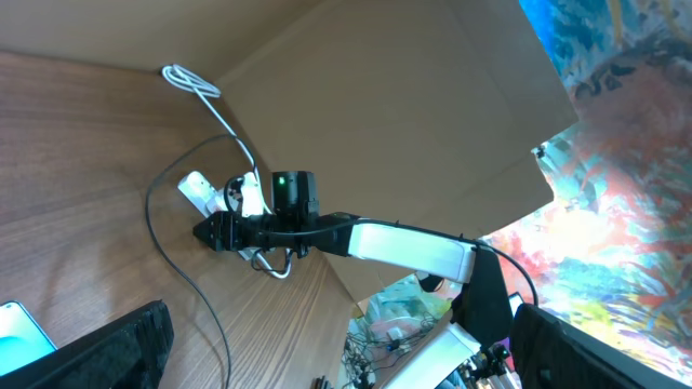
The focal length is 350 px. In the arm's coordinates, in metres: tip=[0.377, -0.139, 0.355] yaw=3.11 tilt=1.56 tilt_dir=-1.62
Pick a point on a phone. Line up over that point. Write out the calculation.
Phone: pixel (27, 345)
Where the gripper would land: below the image
Error right in the image ≈ -0.006 m
Error up in the image ≈ 0.156 m
Image right, in the arm's axes = (cos(yaw), sin(yaw)) = (cos(3.11), sin(3.11)) = (-1.000, 0.032)
Image up, in the arm's axes = (-sin(yaw), cos(yaw)) = (-0.032, -1.000)
Move = error right × image right + error up × image up = -0.006 × (-1.000, 0.032) + 0.156 × (-0.032, -1.000) = (0.001, -0.156) m
Target = tip + move = (0.377, -0.139) + (0.001, -0.156) = (0.378, -0.295) m
Distance to move = √(0.001² + (-0.156)²) = 0.156 m
Already lined up (within 0.02 m)? 0.156 ≥ 0.02, so no
